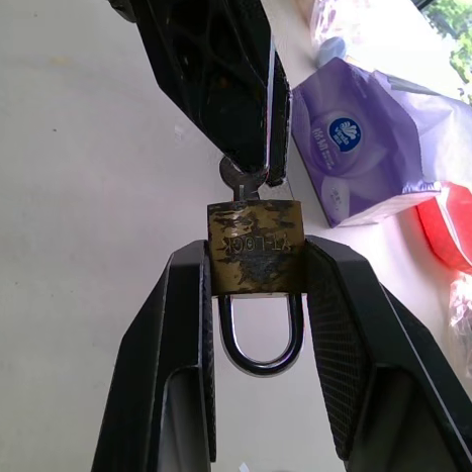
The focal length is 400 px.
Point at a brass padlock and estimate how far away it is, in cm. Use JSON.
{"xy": [255, 234], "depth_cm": 9.7}
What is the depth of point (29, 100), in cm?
18.8
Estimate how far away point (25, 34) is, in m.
0.200
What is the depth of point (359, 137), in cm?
27.9
